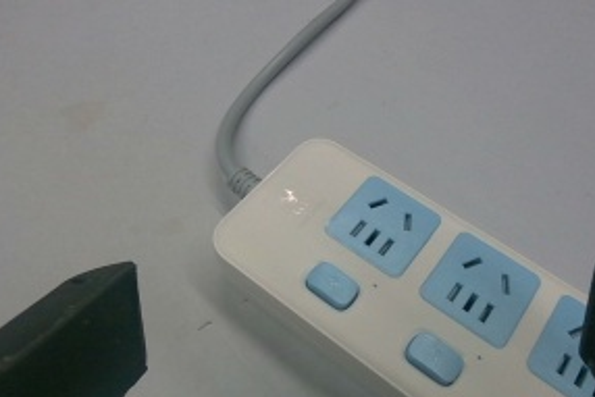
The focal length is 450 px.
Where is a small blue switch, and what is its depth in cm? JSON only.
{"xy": [329, 283], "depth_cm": 16.0}
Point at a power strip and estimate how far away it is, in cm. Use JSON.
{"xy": [446, 319], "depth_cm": 15.7}
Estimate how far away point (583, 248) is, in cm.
20.8
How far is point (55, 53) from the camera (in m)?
0.255
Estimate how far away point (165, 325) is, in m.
0.183
